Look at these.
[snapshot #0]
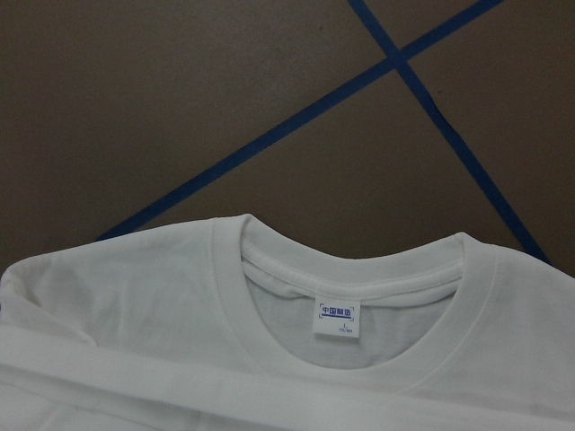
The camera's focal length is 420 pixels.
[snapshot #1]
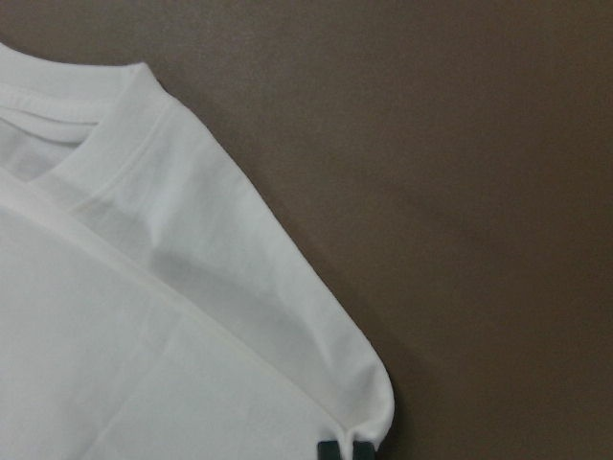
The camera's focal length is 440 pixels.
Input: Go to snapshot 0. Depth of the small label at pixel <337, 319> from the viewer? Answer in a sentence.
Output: Measured from the camera, the small label at pixel <337, 319> is 27 cm away.
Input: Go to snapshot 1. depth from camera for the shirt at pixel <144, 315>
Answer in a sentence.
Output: As far as I can tell, the shirt at pixel <144, 315> is 18 cm from the camera.
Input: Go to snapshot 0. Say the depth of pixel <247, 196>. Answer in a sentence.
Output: The distance from the camera to pixel <247, 196> is 29 cm.
